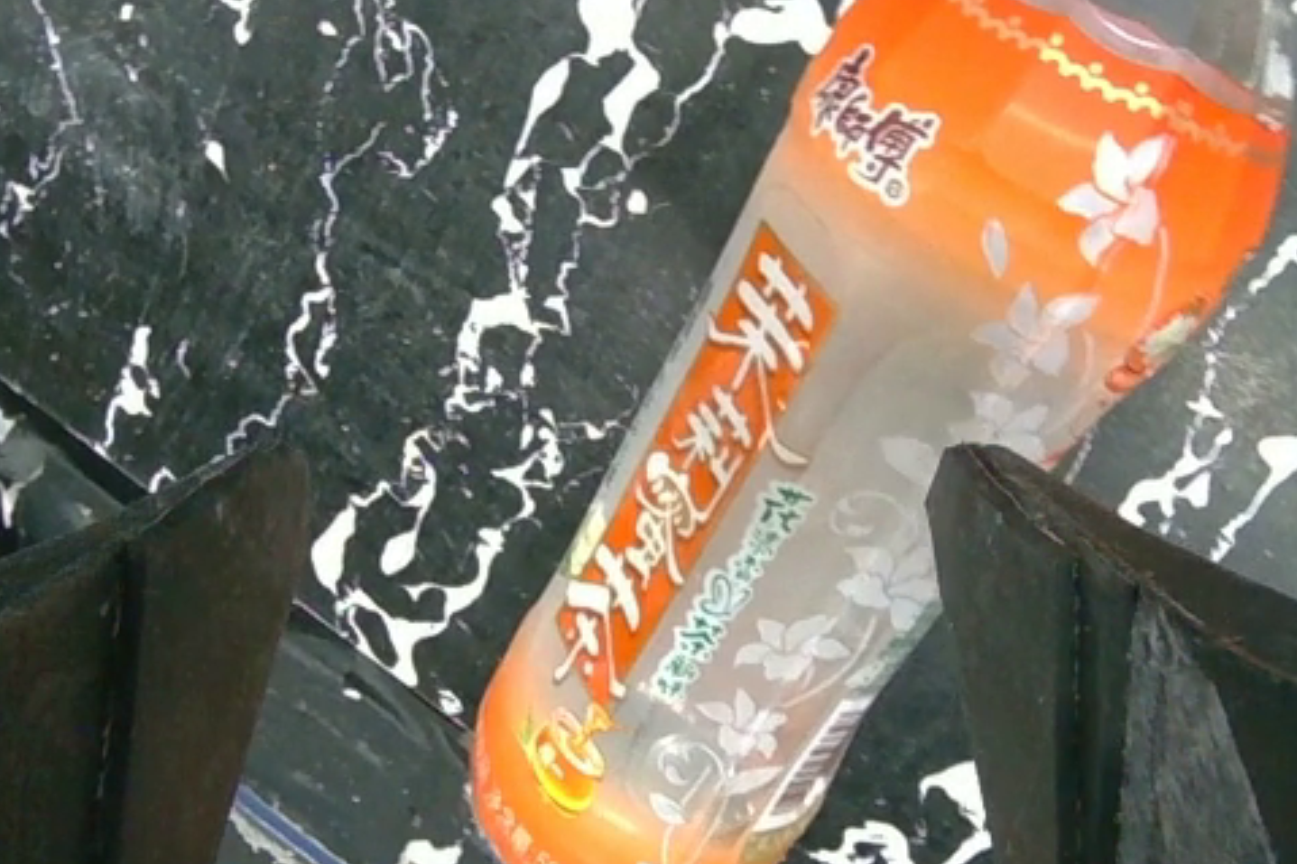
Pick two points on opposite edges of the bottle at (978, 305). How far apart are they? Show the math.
Physical size ≈ 5.2 cm
Endpoints: (771, 155), (1111, 402)
Size in the image = √((1111 − 771)² + (402 − 155)²) = 420 px
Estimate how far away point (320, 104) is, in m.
0.241
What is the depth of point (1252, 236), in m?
0.139
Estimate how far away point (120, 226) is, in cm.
27.1
